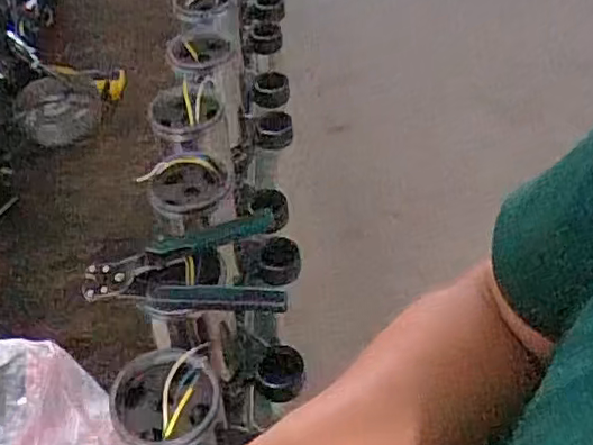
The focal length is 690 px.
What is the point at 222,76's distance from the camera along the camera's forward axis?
915 mm

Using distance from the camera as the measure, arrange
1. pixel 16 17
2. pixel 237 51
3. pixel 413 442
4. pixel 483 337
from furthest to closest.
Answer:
pixel 16 17 → pixel 237 51 → pixel 483 337 → pixel 413 442

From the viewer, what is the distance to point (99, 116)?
3.505ft

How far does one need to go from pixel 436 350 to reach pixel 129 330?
53.6cm

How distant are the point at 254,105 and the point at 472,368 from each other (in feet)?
2.348

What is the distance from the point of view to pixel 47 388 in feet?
1.887

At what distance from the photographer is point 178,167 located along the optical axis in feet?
2.386

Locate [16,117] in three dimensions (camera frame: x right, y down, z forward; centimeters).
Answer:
(-42.3, -15.9, 101.4)

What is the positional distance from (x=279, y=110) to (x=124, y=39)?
49.2 centimetres

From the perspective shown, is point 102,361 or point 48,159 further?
point 48,159

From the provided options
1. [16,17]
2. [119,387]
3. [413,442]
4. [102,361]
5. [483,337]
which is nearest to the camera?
[413,442]

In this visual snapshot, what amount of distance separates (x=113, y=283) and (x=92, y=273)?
0.022 metres

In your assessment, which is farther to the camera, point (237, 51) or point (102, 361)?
point (237, 51)

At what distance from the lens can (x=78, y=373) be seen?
62.6cm

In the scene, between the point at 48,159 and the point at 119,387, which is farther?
the point at 48,159

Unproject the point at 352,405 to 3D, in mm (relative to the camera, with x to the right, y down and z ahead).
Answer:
(29, 97, 368)

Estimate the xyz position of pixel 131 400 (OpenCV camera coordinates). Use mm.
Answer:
(-139, 150, 572)

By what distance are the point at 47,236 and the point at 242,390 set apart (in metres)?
0.367

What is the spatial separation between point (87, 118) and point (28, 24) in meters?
0.308

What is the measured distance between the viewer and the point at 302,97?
1170mm

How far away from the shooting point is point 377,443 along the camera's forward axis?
0.352m

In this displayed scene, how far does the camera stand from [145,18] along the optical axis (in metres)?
1.374

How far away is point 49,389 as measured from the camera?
582 millimetres
